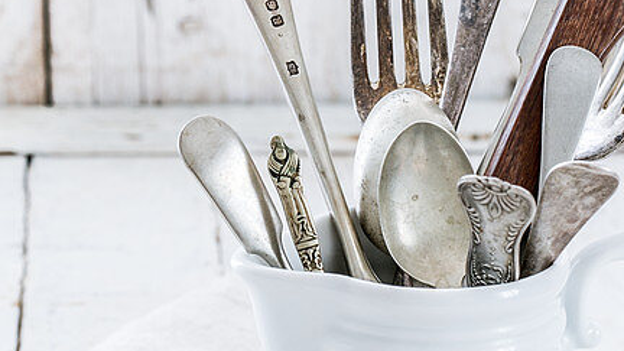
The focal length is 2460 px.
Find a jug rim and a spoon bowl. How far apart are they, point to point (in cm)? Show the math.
Jug rim: at (415, 296), depth ≈ 67.0 cm
Spoon bowl: at (426, 204), depth ≈ 67.5 cm
Offset across the image ≈ 2.5 cm
Depth offset = 67.5 - 67.0 = 0.5 cm
Straight-line distance = √(offset across the image² + depth offset²) = √(2.5² + 0.5²) = 2.5 cm
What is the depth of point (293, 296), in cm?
68.9
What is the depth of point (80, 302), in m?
1.017
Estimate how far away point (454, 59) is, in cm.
74.0
